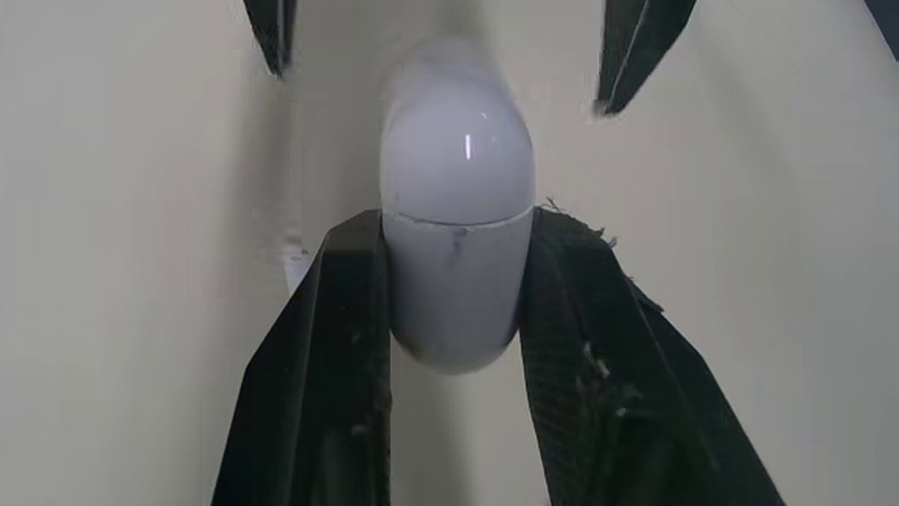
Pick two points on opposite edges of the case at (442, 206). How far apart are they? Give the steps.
Physical size ≈ 1.9 cm
Edges: (381, 206), (534, 206)
Size in pixels = 534 - 381 = 153 px
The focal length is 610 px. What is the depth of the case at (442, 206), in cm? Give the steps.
Depth = focal length · physical size / size in pixels = 610 · 1.9 / 153 = 7.6 cm
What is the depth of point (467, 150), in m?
0.074
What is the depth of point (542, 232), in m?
0.077
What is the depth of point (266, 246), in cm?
17.1
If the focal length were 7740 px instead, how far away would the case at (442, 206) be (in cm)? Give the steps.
Depth = focal length · physical size / size in pixels = 7740 · 1.9 / 153 = 96.1 cm
